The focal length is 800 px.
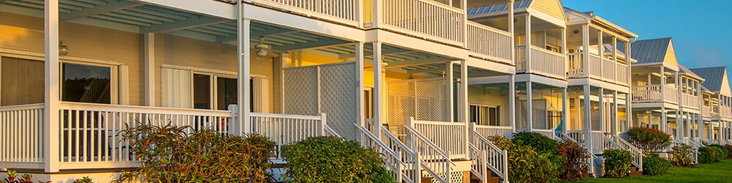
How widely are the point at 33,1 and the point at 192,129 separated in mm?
3232

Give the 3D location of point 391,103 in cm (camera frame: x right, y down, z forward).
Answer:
(71, 34, 2189)

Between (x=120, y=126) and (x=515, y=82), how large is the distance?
56.2ft

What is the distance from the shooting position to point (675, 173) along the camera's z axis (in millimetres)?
28306

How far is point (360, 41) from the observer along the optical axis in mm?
16097

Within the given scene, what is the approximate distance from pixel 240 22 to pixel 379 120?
14.2 ft

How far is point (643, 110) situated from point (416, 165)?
104 ft

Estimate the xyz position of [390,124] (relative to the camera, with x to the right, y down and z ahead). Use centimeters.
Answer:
(67, 90, 2167)

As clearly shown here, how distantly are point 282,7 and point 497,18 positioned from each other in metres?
11.5

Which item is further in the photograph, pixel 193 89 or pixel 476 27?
pixel 476 27

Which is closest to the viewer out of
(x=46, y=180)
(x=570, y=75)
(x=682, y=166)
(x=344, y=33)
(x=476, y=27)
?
(x=46, y=180)

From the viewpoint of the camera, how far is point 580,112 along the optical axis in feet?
123

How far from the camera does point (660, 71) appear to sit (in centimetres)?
4095

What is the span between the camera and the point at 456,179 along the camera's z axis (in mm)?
18251

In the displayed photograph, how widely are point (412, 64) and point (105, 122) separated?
33.4ft

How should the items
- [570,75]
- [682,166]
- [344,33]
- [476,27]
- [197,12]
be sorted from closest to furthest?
[197,12], [344,33], [476,27], [570,75], [682,166]

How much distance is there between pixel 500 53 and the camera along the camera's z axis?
75.0 ft

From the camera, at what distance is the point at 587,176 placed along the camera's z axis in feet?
82.6

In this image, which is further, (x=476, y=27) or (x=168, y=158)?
(x=476, y=27)

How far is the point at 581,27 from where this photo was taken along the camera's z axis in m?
28.5

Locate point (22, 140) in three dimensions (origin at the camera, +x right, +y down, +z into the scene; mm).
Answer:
(-4944, 709, 11378)

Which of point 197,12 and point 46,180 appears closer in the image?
point 46,180

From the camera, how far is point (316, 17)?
14873mm
